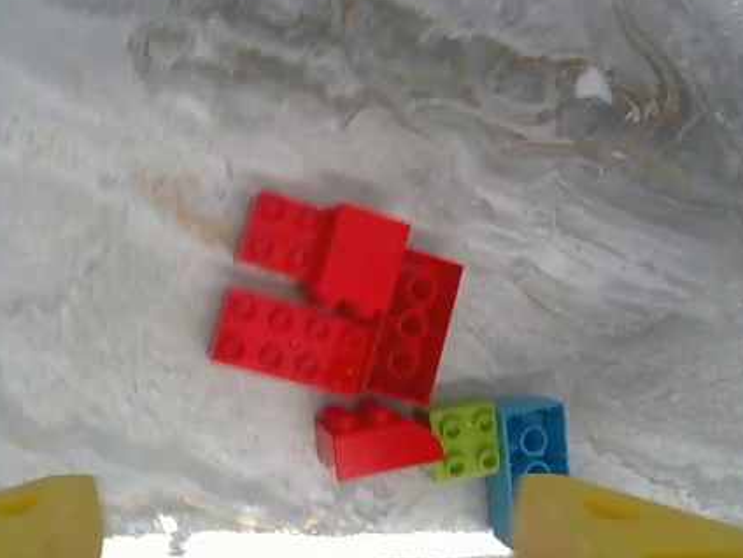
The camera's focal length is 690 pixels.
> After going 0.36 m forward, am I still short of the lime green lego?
no
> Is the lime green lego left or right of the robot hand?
right
